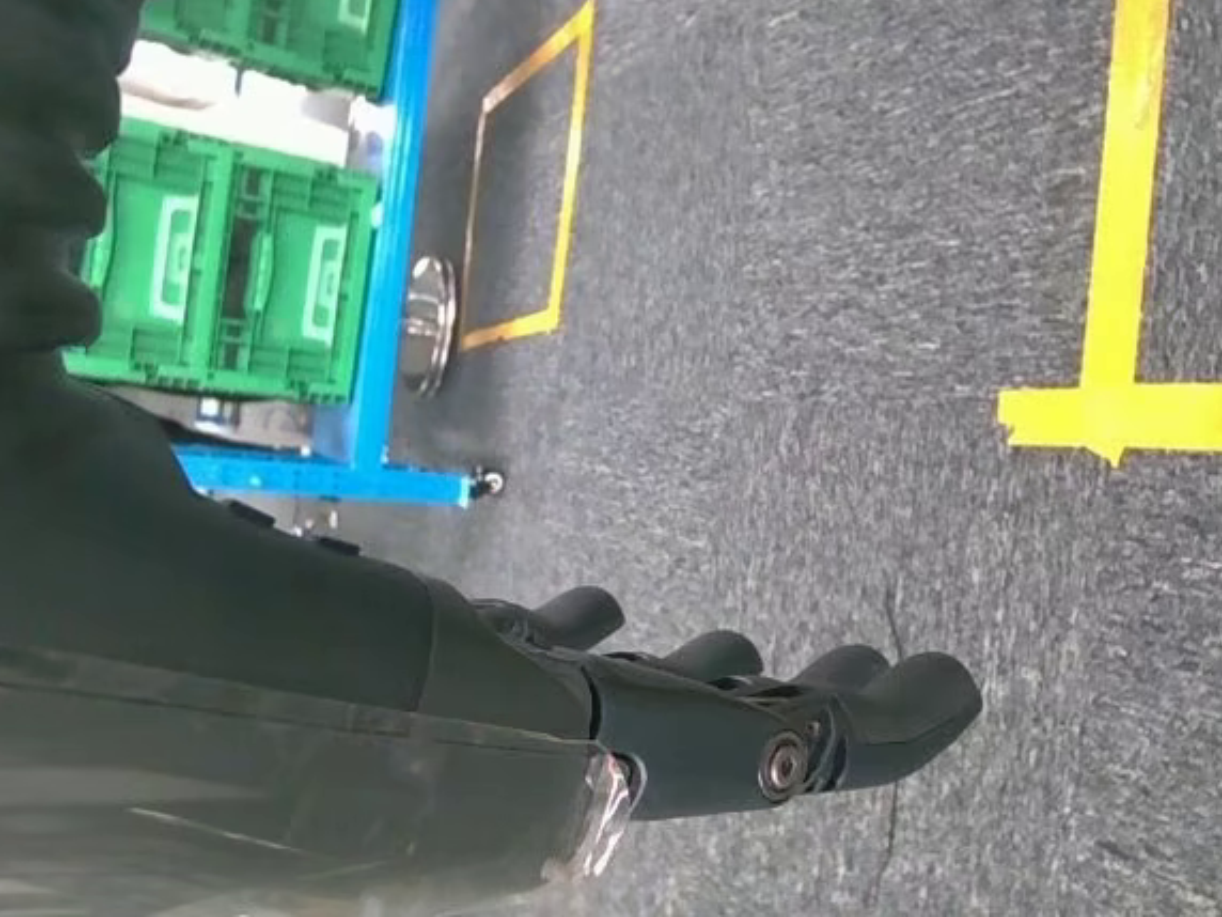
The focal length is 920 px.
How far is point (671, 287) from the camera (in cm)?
81.3
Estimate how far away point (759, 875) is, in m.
0.624
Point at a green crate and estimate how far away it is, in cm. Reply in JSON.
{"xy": [154, 255], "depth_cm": 97.5}
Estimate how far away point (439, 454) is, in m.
1.303
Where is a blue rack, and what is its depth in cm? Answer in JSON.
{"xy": [342, 473], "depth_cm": 107.0}
